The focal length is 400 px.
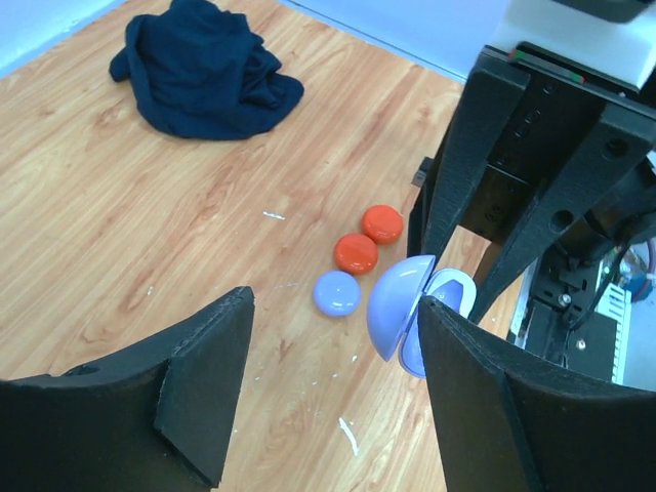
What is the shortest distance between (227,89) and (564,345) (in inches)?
18.88

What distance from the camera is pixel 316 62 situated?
618mm

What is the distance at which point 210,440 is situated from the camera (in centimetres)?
10.4

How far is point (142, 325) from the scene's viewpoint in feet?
1.273

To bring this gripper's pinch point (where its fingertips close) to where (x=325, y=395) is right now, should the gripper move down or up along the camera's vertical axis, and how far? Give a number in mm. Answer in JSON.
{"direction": "down", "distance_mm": 120}

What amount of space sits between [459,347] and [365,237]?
14.02 inches

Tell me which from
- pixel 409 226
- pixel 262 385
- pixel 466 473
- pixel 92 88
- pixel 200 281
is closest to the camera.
pixel 466 473

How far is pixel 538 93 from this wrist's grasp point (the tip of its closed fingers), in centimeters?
11.4

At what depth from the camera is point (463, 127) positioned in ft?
0.537

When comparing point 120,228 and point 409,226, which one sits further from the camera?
point 120,228

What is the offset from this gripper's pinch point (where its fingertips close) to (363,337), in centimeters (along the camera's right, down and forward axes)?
(3.1, 7.2, 26.3)

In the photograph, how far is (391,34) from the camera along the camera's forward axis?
731 millimetres

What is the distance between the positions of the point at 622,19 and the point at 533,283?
0.374 m

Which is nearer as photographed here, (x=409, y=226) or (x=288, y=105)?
(x=409, y=226)

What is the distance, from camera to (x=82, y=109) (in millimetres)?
509

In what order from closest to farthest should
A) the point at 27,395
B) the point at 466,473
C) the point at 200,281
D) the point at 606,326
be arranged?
the point at 27,395 → the point at 466,473 → the point at 200,281 → the point at 606,326

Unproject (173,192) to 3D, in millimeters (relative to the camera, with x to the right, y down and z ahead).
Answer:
(-188, -67, 467)

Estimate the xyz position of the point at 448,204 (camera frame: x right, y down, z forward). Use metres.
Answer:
(0.050, -0.020, 0.176)

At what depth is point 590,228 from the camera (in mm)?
435

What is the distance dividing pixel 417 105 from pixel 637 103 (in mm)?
484

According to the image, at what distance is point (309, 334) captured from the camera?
0.406m

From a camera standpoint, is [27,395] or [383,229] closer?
[27,395]

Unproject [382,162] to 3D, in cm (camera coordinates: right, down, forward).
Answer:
(6.5, -11.6, 53.4)

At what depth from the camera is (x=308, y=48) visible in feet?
2.070

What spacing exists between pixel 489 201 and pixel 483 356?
0.138 meters

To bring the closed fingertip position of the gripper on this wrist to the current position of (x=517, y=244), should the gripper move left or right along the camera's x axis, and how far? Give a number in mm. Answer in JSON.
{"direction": "right", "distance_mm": 79}

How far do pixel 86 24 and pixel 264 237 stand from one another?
18.25 inches
